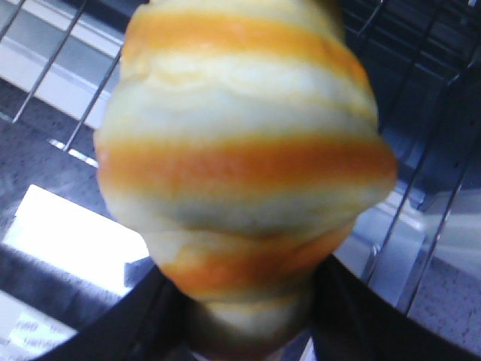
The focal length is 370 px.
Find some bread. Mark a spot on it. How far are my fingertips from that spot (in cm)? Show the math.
Where the fingertips would meet: at (247, 273), depth ≈ 11.7 cm
Bread: at (243, 154), depth ≈ 7.0 cm
Forward = object depth − fingertip depth = 7.0 − 11.7 = -4.7 cm
Right of the fingertips ≈ -0.2 cm
Down from the fingertips ≈ -3.5 cm
Straight-line distance = √(forward² + right² + down²) = √((-4.7)² + (-0.2)² + (-3.5)²) = 5.9 cm
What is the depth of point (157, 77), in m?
0.077
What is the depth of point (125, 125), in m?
0.078
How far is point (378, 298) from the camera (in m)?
0.081
